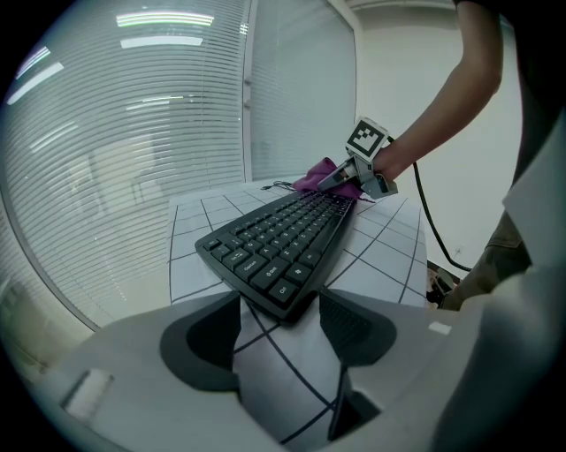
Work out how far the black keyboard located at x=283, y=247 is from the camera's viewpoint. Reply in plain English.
Close to 14.4 cm.
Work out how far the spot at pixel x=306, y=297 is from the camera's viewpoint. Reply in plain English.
Close to 9.9 cm.
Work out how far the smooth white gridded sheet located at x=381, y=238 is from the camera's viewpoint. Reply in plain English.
Close to 19.7 cm.
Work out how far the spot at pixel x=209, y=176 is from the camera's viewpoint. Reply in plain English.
Close to 46.7 cm.
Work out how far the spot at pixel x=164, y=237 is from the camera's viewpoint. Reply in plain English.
Close to 43.2 cm.
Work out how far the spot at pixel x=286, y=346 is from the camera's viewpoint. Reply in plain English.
Close to 7.5 cm.
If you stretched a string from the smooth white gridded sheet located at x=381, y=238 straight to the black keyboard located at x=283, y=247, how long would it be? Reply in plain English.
The distance is about 17.6 cm.
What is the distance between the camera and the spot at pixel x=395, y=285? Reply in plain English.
The camera is 11.6 cm from the spot at pixel x=395, y=285.
